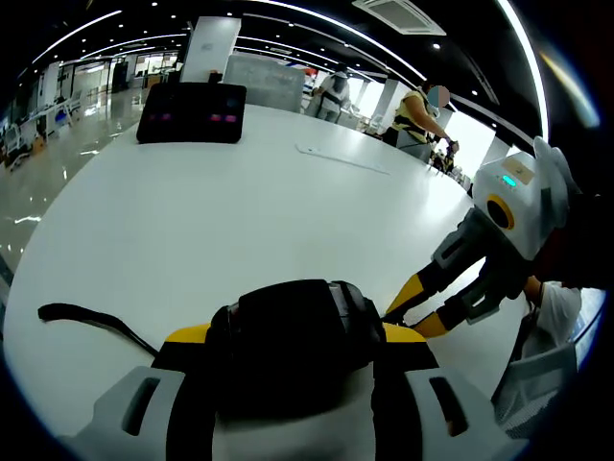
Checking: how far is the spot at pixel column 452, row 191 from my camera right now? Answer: 91.4 cm
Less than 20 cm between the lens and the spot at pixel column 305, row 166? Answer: no
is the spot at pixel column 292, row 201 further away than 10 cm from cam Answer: yes
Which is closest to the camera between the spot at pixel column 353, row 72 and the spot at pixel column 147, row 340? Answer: the spot at pixel column 147, row 340
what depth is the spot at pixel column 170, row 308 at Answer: 12.3 cm
